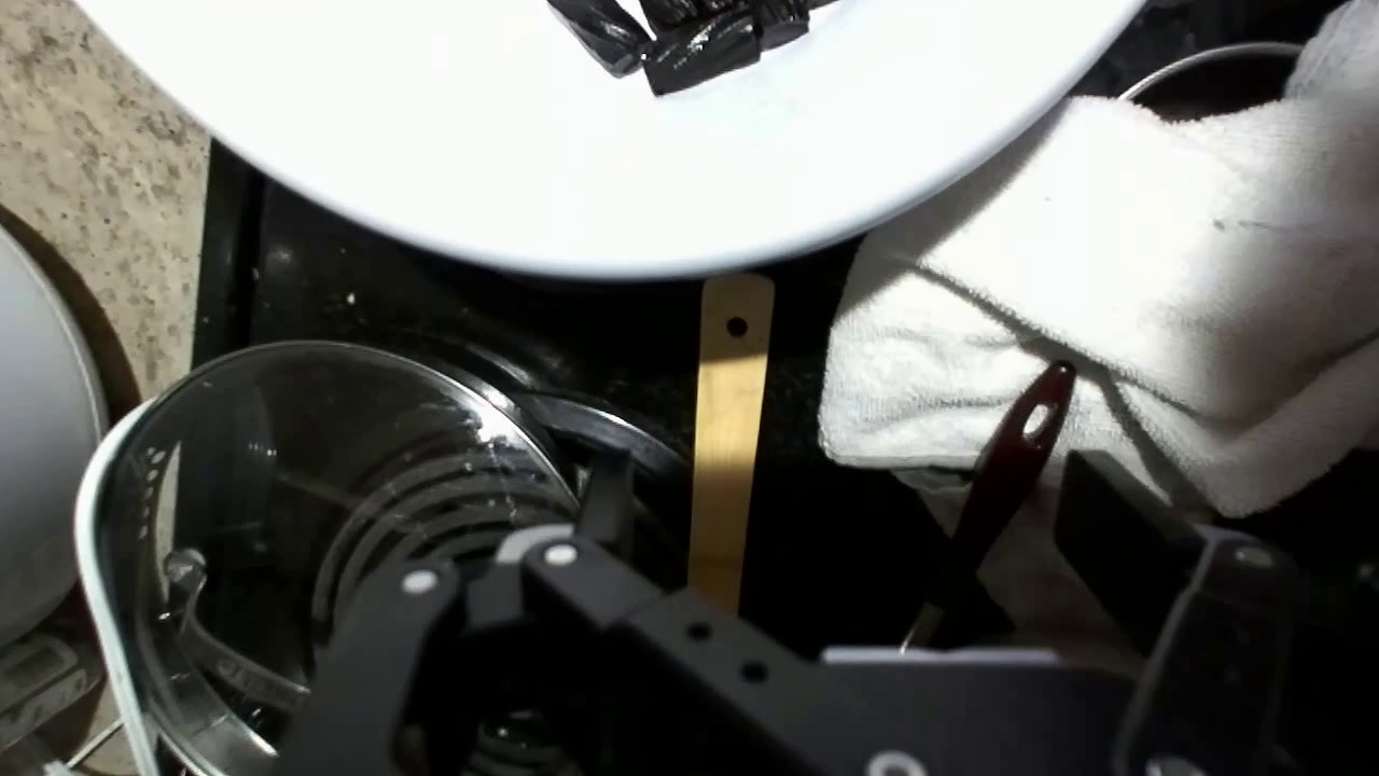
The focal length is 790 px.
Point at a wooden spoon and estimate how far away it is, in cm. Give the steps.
Position in the image: (729, 432)
Edge pixels: (693, 438), (760, 444)
Span in pixels = √((760 - 693)² + (444 - 438)²) = 67 px
Real span ≈ 2.7 cm
Distance from the camera = focal length · real span / span in pixels = 790 · 2.7 / 67 = 31.8 cm
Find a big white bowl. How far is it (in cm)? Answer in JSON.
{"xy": [604, 193], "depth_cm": 18.4}
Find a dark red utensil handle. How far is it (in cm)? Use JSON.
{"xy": [1002, 485], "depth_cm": 27.4}
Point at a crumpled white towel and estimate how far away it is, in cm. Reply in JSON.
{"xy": [1077, 248], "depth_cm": 22.5}
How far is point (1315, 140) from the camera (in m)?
0.218
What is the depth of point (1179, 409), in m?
0.229
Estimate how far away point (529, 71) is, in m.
0.252
